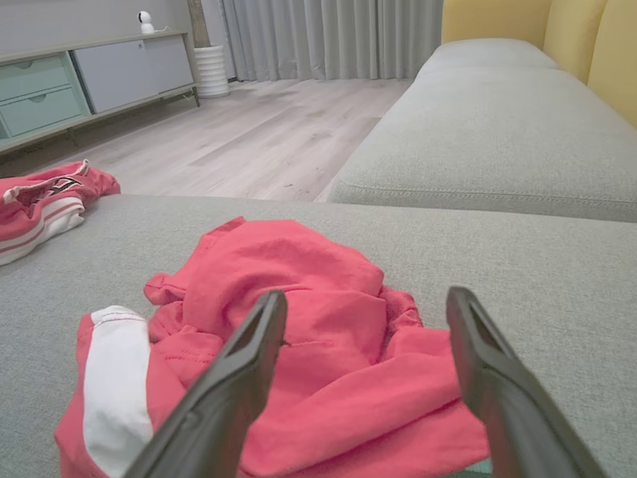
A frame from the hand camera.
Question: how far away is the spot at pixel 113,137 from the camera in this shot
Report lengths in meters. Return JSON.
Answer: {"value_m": 2.509}

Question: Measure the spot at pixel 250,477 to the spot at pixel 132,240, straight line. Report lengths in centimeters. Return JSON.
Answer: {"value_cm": 31.9}

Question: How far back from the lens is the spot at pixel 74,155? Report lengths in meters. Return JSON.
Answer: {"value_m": 2.246}

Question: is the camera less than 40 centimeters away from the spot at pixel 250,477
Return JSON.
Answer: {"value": true}

